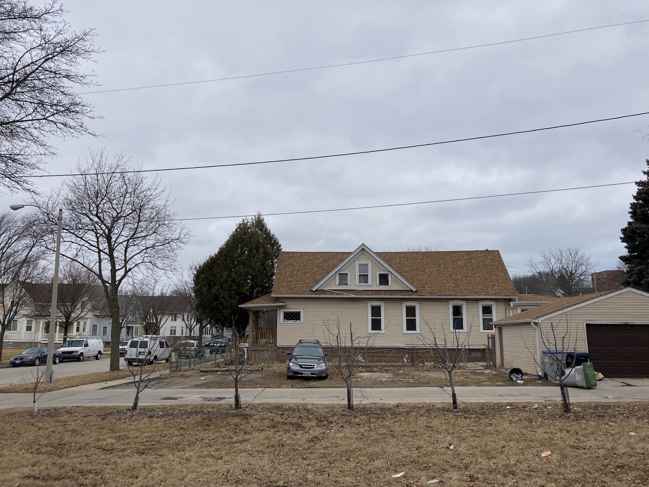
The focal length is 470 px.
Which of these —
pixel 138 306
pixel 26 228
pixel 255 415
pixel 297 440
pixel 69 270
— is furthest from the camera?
pixel 138 306

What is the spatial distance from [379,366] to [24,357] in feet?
85.2

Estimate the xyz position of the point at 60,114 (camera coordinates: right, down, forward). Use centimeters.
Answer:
(-591, -288, 1047)

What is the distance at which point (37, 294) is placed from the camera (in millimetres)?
51031

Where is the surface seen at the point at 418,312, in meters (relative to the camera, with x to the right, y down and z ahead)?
(5.71, 4.18, 28.50)

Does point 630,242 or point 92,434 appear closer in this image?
point 92,434

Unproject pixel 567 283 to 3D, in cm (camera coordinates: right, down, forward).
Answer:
(2871, 477, 5541)

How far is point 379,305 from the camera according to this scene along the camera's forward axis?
28.6m

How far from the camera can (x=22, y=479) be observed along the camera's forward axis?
7023mm

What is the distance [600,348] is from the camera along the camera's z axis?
19609 mm

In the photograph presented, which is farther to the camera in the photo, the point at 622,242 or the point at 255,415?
the point at 622,242

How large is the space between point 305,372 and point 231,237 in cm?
2135

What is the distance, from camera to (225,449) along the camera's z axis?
8.59 m

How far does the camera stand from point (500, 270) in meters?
30.6

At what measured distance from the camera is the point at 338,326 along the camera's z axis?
79.4 feet

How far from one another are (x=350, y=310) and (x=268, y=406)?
1555 centimetres

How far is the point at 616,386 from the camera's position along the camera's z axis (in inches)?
670

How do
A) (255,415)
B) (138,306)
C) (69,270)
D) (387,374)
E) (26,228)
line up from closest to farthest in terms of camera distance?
(255,415) → (387,374) → (26,228) → (69,270) → (138,306)

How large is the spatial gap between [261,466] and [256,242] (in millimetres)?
32204

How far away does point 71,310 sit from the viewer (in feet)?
160

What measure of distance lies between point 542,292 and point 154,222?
6073 centimetres

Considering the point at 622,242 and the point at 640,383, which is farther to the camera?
the point at 622,242

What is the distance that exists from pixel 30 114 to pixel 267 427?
8.65m
